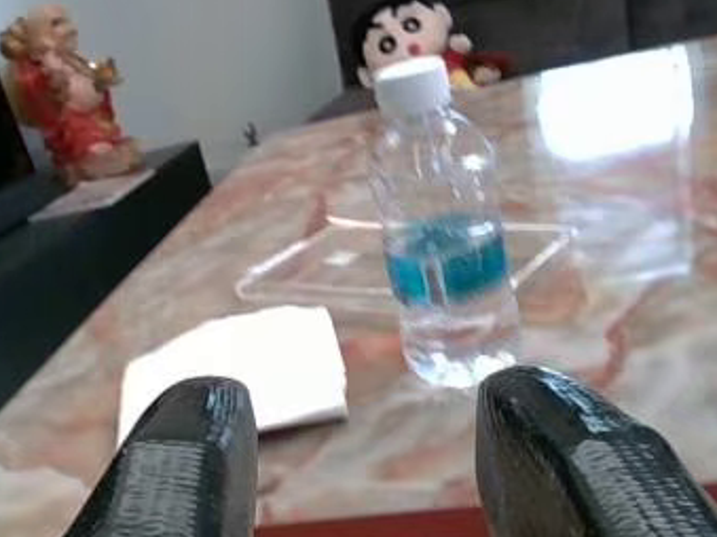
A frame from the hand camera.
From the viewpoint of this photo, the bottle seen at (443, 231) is 36.0cm away.
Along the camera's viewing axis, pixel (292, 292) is 54.3cm out.
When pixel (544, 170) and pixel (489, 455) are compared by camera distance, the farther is pixel (544, 170).
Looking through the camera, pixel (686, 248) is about 48.1cm away.
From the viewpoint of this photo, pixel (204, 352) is 43.5cm away.
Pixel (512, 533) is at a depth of 8.8cm.
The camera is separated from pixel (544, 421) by 8.1cm.
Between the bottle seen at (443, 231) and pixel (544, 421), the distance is 28.1cm.
